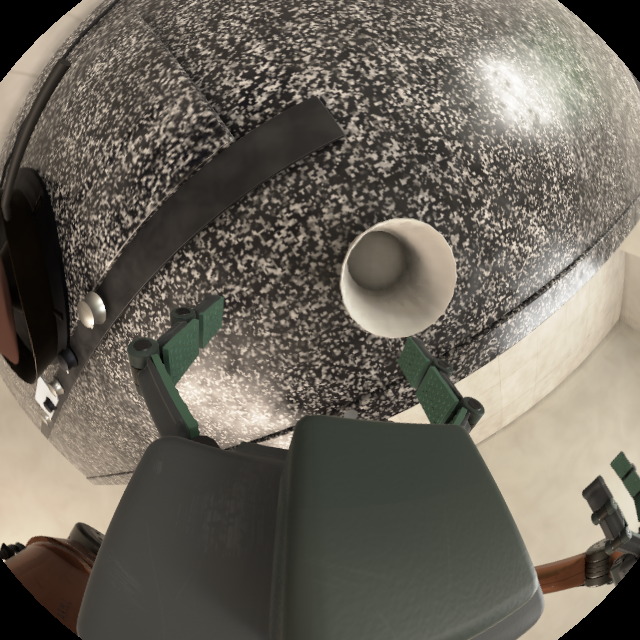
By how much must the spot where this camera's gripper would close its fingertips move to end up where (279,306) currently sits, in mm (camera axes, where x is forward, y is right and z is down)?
(120, -47, -25)

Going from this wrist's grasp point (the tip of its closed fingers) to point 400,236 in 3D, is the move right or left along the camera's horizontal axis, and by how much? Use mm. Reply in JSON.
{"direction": "right", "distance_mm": 91}

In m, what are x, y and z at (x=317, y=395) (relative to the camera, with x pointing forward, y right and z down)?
(0.355, -0.004, 0.115)

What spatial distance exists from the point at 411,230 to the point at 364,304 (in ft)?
0.291

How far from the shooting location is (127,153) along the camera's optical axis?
17.9 cm

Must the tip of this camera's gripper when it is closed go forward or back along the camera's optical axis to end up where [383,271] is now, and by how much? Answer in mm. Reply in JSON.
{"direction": "forward", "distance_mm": 100}

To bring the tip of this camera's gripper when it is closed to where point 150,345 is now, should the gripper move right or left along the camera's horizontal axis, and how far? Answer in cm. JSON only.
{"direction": "left", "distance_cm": 7.2}

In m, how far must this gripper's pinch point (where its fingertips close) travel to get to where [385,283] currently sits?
0.144

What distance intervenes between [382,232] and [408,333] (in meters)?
0.119

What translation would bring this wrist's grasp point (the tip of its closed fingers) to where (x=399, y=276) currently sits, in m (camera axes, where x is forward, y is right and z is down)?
(0.103, 0.098, -0.061)

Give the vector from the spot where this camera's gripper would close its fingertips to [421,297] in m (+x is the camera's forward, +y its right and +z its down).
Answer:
(0.060, 0.107, -0.032)

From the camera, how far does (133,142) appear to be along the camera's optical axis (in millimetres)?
174

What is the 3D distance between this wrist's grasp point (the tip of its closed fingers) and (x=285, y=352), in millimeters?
159

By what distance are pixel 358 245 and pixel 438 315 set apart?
0.118 m

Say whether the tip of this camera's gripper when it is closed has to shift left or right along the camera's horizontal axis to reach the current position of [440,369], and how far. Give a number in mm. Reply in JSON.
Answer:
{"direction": "right", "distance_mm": 79}

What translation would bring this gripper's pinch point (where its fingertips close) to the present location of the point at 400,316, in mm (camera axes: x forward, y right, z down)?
(62, 84, -12)

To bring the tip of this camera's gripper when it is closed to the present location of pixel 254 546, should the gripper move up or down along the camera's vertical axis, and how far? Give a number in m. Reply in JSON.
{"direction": "down", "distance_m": 0.028}

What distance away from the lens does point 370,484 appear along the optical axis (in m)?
0.023

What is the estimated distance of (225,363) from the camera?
0.328 metres

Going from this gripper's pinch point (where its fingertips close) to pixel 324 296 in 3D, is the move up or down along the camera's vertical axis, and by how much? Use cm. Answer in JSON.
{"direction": "up", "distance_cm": 3.7}
